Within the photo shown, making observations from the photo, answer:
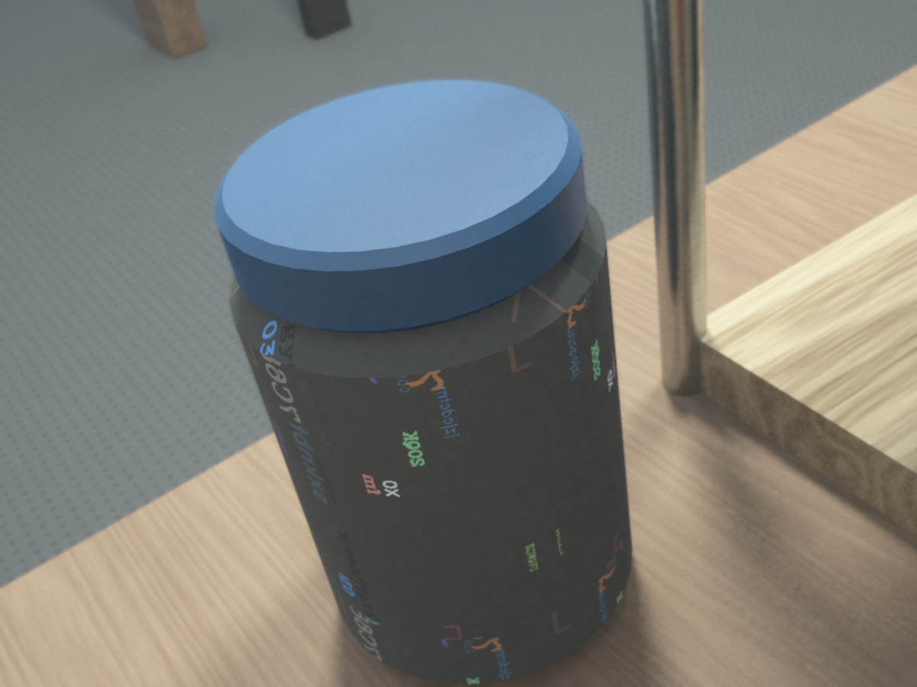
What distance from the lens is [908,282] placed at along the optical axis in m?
0.264

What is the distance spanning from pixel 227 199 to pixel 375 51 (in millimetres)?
2129

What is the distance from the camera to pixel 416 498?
0.566 ft

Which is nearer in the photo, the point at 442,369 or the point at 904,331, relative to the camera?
the point at 442,369

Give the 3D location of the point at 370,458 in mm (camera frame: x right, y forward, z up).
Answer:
(-14, 168, -19)

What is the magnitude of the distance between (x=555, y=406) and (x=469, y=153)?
0.144 ft

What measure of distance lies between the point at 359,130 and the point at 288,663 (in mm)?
117

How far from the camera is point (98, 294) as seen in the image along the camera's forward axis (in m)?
1.585

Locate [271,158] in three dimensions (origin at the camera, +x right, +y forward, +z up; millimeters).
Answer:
(-32, 177, 32)

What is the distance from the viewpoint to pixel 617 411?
0.194m

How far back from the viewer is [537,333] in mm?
159

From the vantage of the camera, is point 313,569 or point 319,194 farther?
point 313,569

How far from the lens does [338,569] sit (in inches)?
7.85

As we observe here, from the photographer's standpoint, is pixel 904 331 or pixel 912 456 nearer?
pixel 912 456

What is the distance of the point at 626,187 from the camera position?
1586mm

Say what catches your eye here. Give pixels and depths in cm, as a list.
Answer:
- jar [439, 369]: 15.6 cm

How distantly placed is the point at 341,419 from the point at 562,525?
0.156 ft

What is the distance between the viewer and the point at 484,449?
16.7 centimetres
